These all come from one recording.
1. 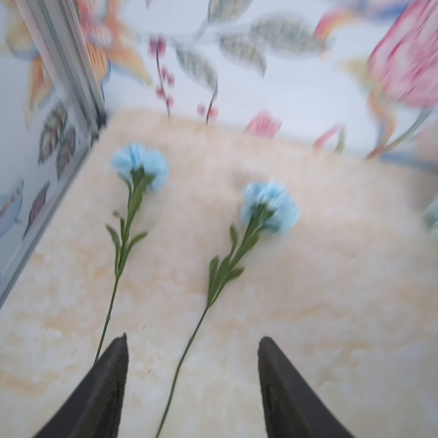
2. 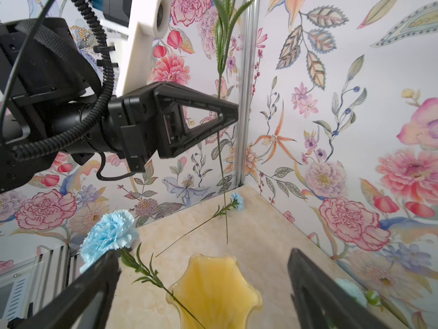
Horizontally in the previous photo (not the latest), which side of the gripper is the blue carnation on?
left
